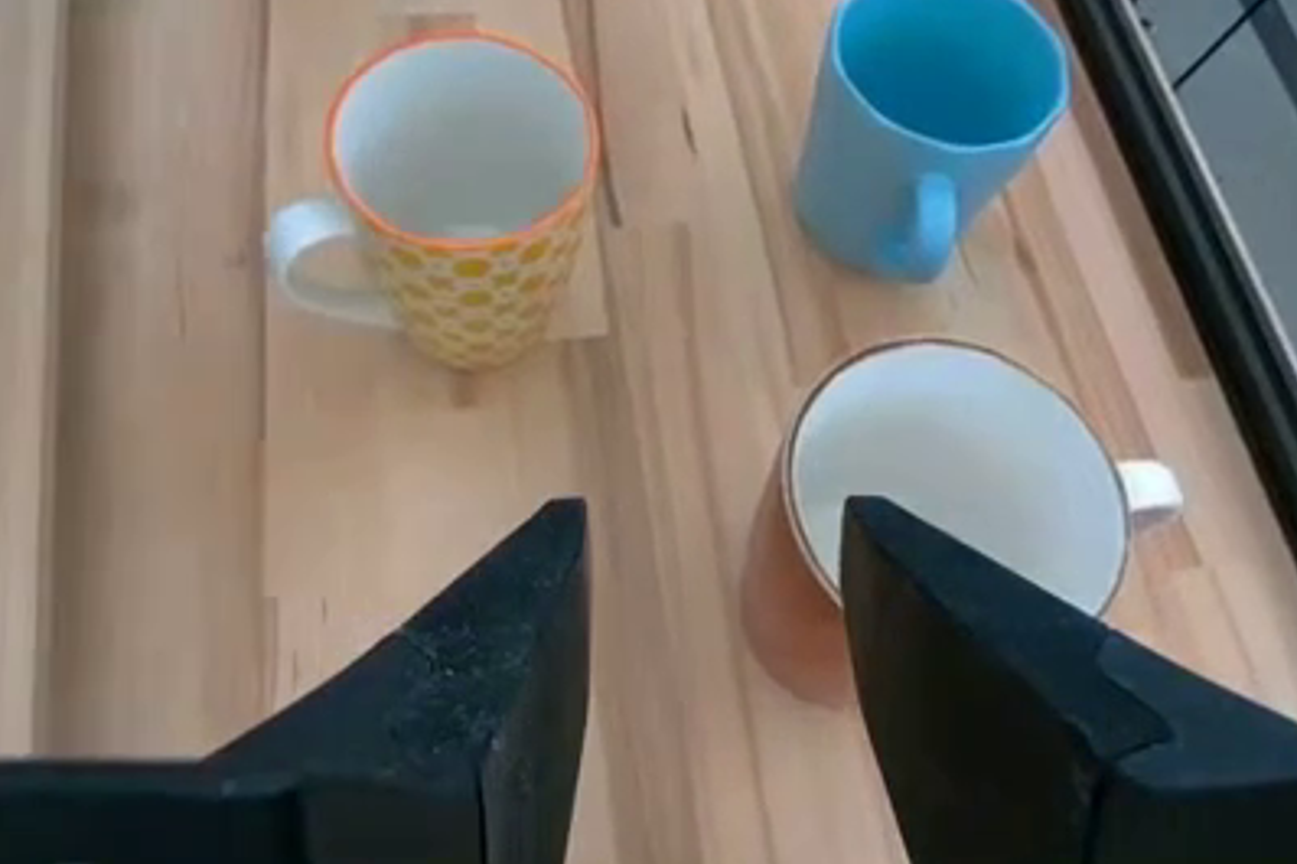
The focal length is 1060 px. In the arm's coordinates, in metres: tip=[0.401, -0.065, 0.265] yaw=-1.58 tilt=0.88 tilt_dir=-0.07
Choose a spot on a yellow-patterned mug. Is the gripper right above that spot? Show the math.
Yellow-patterned mug: at (457, 187)
Spot straight below the gripper: (605, 822)
Gap right in the image ~ -0.062 m
Gap up in the image ~ 0.207 m
Image right, in the arm's axes = (cos(yaw), sin(yaw)) = (cos(-1.58), sin(-1.58)) = (-0.009, -1.000)
Image up, in the arm's axes = (-sin(yaw), cos(yaw)) = (1.000, -0.009)
Move = gap right * image right + gap up * image up = -0.062 * (-0.009, -1.000) + 0.207 * (1.000, -0.009) = (0.208, 0.060) m
Target = tip + move = (0.401, -0.065) + (0.208, 0.060) = (0.609, -0.005) m
Distance to move = sqrt(0.208**2 + 0.060**2) = 0.216 m
Lined up (within 0.02 m)? 0.216 >= 0.02, so no
